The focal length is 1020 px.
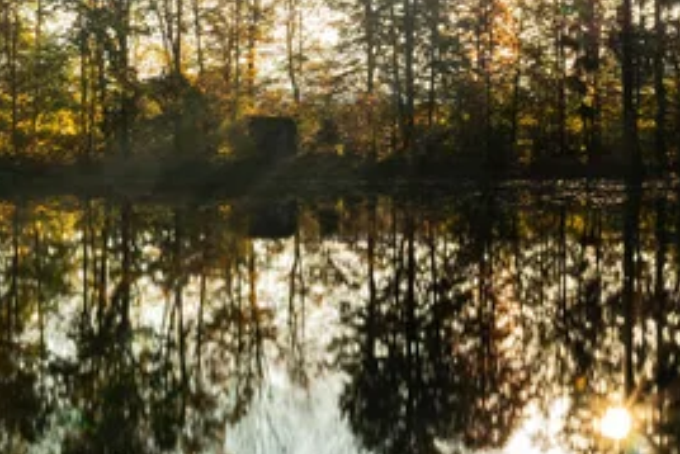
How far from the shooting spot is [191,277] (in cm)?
1576

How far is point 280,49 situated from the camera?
49608 millimetres

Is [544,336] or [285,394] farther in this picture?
[544,336]

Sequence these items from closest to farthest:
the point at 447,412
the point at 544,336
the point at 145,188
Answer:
the point at 447,412
the point at 544,336
the point at 145,188

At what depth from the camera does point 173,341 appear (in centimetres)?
1151

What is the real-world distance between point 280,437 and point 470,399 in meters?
1.72

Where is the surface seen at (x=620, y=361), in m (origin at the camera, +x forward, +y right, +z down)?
(9.92, 2.70, 1.28)

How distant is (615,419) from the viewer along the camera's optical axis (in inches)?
320

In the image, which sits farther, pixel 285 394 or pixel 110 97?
pixel 110 97

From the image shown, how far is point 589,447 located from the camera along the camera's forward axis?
24.7 ft

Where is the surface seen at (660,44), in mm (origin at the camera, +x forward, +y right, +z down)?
(38330, 12265, -6965)

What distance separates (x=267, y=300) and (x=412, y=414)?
575cm

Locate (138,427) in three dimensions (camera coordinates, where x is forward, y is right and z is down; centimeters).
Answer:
(831, -159, 157)

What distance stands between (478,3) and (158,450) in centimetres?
3749

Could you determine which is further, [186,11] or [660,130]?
[186,11]

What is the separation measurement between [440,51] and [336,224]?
1980cm

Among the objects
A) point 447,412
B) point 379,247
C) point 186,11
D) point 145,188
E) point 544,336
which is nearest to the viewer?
point 447,412

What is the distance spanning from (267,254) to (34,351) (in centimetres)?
799

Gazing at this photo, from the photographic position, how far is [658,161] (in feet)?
128

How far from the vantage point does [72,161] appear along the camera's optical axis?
43248 mm

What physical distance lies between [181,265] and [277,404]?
27.6ft

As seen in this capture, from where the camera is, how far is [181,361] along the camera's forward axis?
34.8 ft

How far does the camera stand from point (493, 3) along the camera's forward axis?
141 feet
